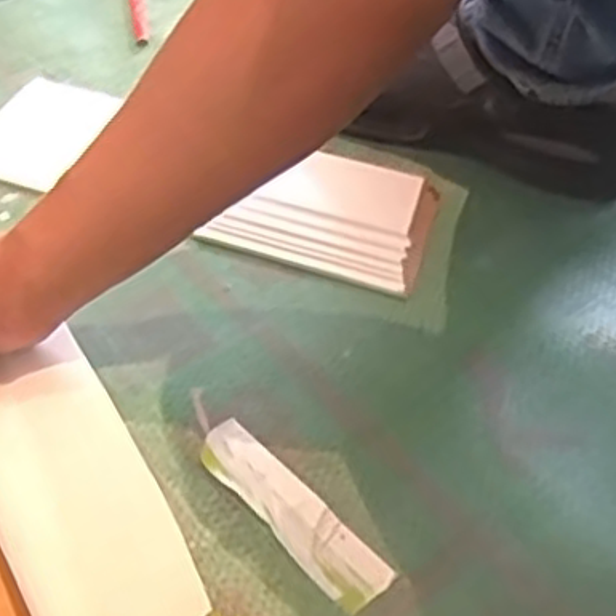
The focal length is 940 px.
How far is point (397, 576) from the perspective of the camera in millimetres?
450

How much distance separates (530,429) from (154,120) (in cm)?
25.1

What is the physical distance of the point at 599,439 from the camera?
509 mm

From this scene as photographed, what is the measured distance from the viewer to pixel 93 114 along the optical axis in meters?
0.643

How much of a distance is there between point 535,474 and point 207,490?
0.163m

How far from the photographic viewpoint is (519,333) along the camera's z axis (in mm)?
547

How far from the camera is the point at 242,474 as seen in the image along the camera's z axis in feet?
1.558

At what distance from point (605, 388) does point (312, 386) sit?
160 millimetres

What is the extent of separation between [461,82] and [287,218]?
0.459 ft

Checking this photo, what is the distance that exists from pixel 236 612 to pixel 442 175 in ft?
1.021

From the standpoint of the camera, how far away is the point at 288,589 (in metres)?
0.441

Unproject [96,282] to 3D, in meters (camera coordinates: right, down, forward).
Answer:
(-0.106, -0.014, 0.467)

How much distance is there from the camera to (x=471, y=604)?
0.447m

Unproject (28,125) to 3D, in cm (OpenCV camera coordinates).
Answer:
(-19.5, -12.7, 63.0)

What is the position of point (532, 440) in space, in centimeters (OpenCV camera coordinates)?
(11.3, 6.5, 50.4)

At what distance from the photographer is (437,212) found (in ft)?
2.010

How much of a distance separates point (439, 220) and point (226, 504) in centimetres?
23.8

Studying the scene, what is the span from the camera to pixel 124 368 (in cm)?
50.8
